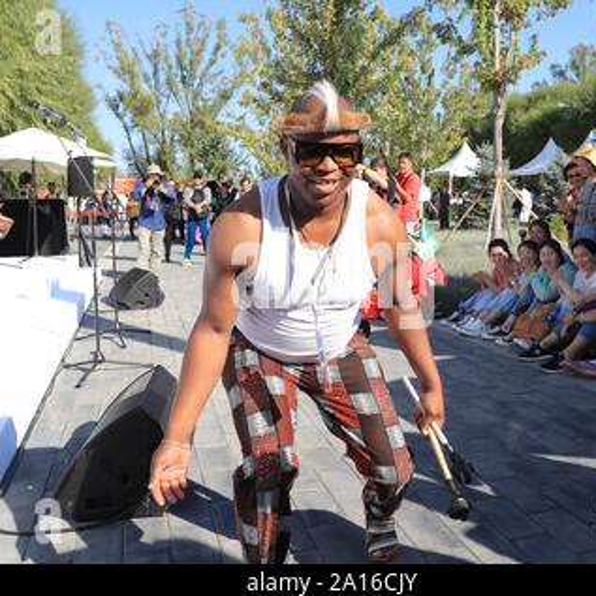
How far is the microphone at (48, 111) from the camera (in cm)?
572.1
